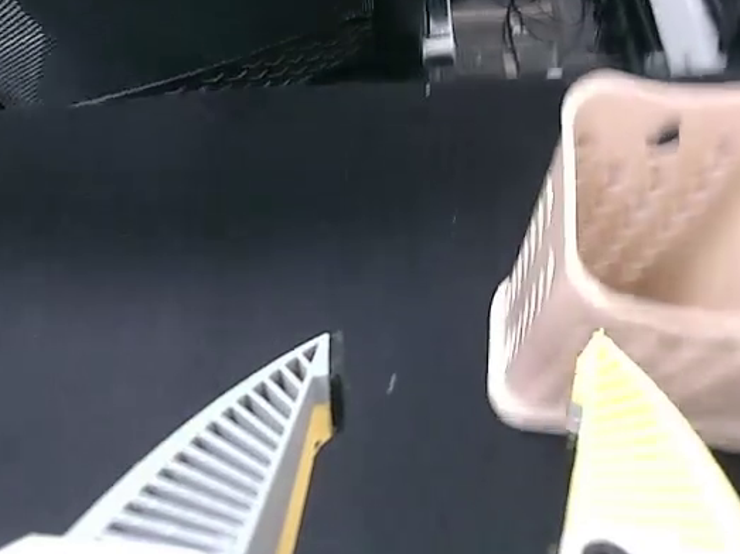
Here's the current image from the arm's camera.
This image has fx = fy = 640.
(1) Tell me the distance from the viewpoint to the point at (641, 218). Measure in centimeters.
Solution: 27.8cm
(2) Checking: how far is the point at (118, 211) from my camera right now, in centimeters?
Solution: 37.9cm
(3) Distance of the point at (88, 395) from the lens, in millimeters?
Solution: 334mm
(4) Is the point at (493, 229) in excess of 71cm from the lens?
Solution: no
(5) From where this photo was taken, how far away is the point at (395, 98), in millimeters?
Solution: 404mm
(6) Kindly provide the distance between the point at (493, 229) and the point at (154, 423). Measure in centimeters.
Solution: 20.8cm
